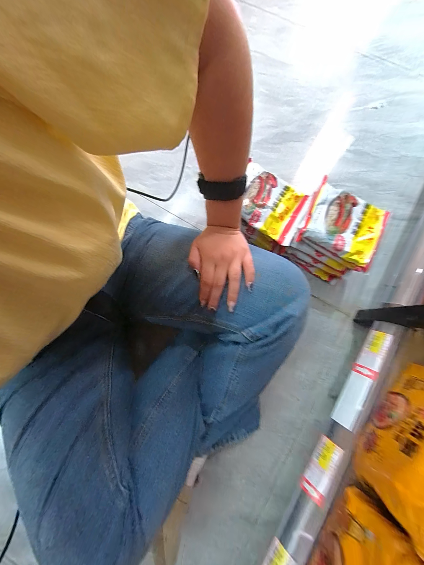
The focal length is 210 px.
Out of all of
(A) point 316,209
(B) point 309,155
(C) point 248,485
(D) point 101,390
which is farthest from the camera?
(B) point 309,155

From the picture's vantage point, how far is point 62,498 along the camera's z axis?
253 millimetres

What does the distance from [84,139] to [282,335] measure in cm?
31.2

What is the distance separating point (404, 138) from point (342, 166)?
21.1cm

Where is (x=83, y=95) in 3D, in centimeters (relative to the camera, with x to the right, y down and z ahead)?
(-8.4, -12.2, 13.5)

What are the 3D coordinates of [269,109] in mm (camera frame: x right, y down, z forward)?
(179, -538, 640)

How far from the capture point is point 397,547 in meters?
0.243

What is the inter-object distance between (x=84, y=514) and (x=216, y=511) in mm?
319

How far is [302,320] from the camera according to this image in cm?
31.1

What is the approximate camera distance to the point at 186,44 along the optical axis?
0.537 ft

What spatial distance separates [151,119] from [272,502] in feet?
2.224

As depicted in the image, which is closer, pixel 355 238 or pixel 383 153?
pixel 355 238

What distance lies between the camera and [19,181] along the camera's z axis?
5.51 inches

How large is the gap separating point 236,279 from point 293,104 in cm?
67.3

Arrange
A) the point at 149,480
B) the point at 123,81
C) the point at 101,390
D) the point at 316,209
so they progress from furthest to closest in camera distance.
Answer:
the point at 316,209
the point at 101,390
the point at 149,480
the point at 123,81

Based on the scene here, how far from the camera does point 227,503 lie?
17.15 inches

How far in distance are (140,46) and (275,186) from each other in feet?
1.212

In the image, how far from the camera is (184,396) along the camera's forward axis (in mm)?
351

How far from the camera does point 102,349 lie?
362 millimetres

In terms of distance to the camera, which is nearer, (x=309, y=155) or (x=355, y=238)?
(x=355, y=238)

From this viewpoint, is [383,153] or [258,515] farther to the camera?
[383,153]

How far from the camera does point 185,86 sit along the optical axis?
0.183 metres

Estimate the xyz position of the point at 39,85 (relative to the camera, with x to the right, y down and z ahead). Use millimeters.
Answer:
(-98, -111, 117)
